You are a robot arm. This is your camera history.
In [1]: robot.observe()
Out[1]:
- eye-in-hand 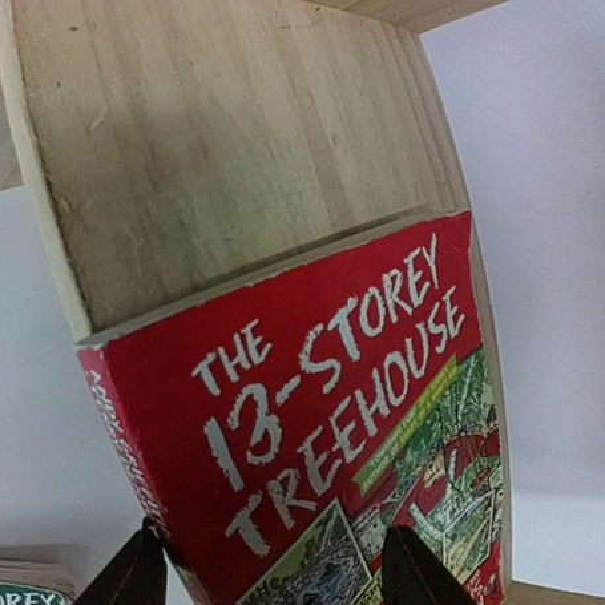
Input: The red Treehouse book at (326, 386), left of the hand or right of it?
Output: right
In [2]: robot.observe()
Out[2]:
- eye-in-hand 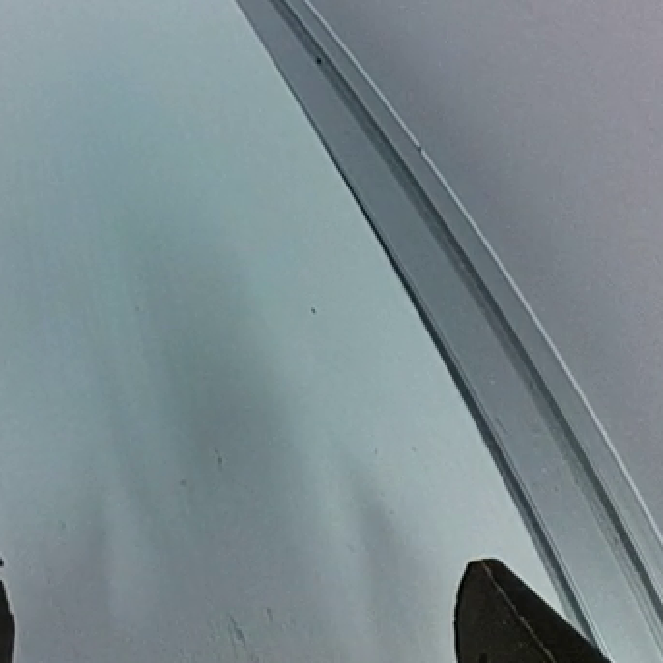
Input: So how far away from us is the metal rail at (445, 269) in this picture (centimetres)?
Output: 24
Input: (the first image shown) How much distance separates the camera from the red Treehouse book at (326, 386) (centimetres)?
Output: 11
